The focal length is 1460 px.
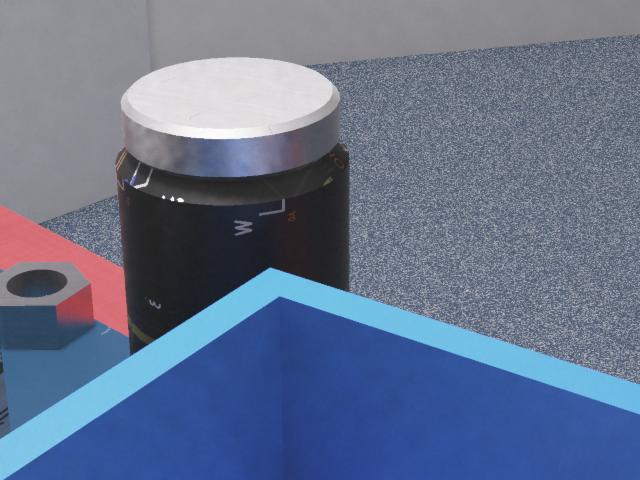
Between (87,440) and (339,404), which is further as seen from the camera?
(339,404)

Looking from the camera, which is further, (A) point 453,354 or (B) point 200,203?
(B) point 200,203

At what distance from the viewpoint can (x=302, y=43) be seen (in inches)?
140.35

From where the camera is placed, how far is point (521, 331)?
2.398 meters

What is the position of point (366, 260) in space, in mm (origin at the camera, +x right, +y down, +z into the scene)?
(84, 37, 2634)

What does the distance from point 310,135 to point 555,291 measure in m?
2.171

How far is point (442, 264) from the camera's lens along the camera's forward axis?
2618 mm

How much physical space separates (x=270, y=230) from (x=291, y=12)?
3177 mm

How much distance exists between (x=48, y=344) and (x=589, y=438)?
22.4 cm

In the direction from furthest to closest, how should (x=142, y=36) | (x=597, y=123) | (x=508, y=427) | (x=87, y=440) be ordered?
(x=597, y=123), (x=142, y=36), (x=508, y=427), (x=87, y=440)

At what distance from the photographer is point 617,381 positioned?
1.080ft

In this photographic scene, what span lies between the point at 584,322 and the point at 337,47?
1378 mm

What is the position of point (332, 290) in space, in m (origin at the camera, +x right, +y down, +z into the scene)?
(0.003, 0.013, 0.369)

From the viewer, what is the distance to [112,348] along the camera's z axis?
493mm

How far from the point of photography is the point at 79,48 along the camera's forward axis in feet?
8.912

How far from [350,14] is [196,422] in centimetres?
327.0

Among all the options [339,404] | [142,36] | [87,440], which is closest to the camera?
[87,440]

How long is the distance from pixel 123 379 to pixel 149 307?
3.25 inches

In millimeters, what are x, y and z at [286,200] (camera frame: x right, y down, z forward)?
(-9, -11, 392)

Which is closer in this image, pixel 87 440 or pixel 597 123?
pixel 87 440

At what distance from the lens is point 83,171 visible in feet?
9.234

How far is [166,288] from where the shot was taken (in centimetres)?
40.5

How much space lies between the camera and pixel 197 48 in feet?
11.491
